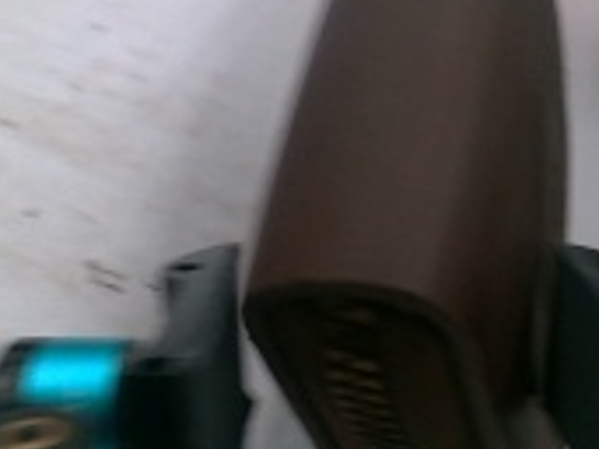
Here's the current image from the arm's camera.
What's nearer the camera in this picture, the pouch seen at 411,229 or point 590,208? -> The pouch seen at 411,229
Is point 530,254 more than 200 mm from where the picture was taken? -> No
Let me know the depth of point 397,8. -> ~96 mm
